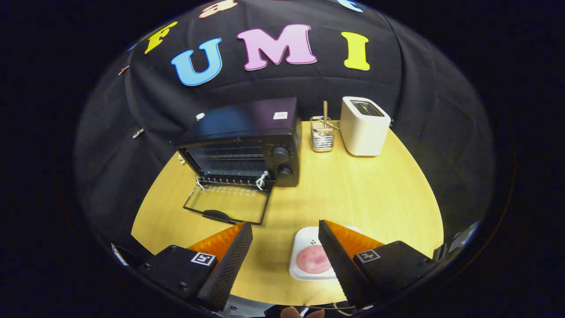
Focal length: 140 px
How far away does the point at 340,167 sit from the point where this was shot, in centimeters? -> 41.6 cm, roughly.
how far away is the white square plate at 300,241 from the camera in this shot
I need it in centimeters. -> 26.6 cm or so.
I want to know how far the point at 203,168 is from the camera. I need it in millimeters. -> It's about 425 mm away.
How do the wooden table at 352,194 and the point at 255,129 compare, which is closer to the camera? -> The point at 255,129.
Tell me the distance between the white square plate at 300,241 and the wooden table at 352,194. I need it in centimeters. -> Around 18.9 cm, point to point.
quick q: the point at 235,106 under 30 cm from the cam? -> No
